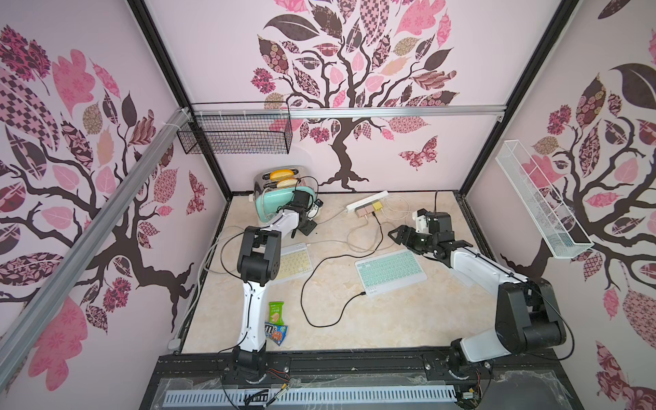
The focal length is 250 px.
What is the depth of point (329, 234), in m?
1.085
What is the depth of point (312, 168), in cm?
117.0
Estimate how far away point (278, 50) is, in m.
0.794
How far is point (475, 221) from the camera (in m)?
1.180
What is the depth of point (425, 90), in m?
0.898
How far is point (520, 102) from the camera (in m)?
0.896
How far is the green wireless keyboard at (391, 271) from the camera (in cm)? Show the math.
True span: about 14.5 cm
Opposite edges: (386, 253), (396, 289)
Apparent span = sqrt((396 - 386)^2 + (289 - 253)^2) = 37 px
Distance = focal length * true span / apparent span = 250 * 14.5 / 37 = 98.0 cm
